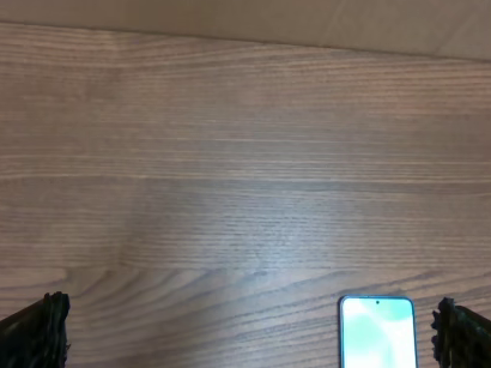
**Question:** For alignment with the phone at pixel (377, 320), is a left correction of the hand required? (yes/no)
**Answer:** No

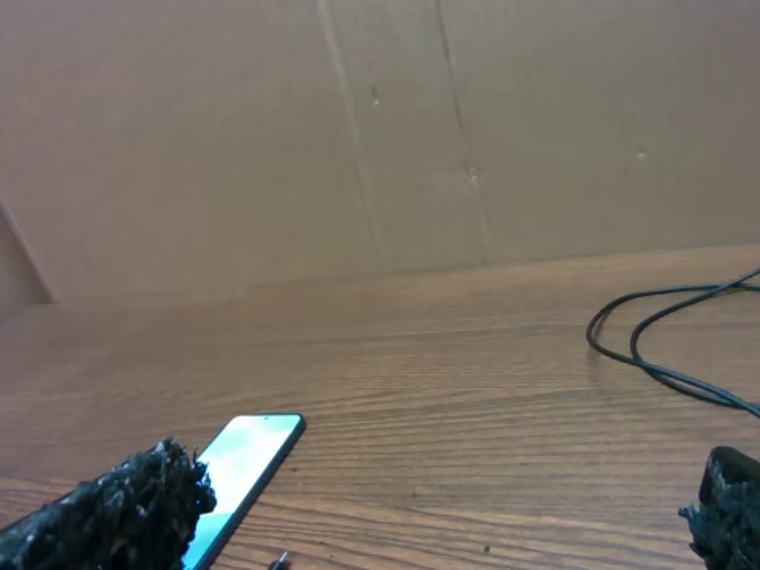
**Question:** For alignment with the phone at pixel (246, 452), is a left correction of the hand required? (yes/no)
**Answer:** Yes

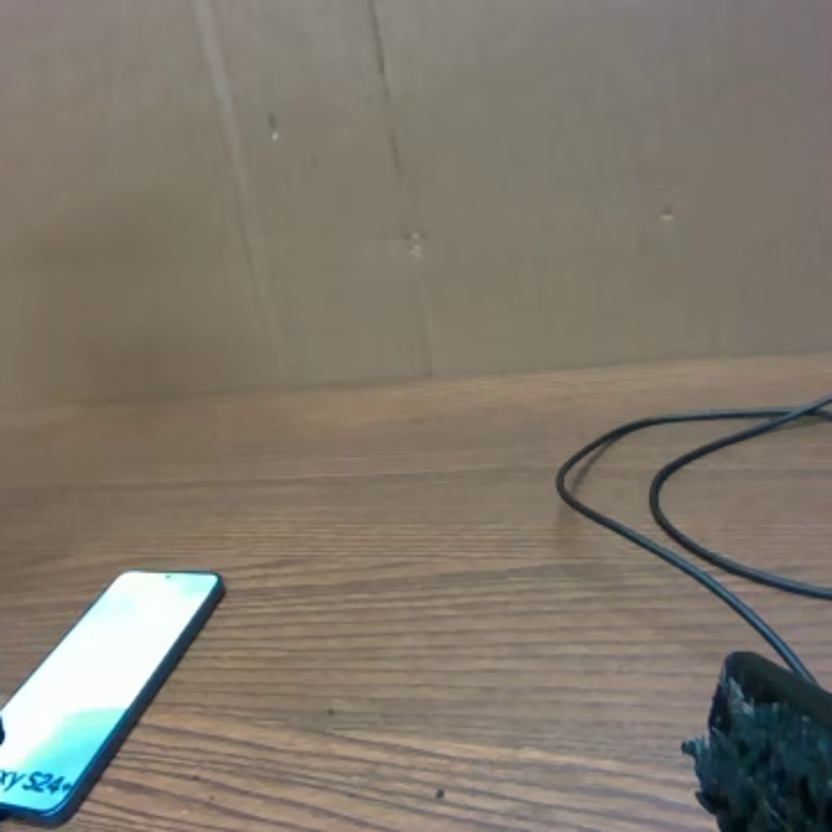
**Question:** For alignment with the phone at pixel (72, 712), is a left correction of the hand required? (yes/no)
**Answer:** Yes

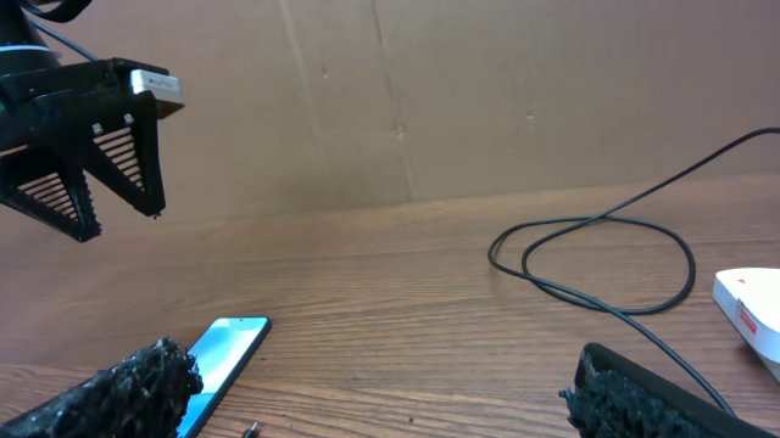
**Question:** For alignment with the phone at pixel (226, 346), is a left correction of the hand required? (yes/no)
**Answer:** Yes

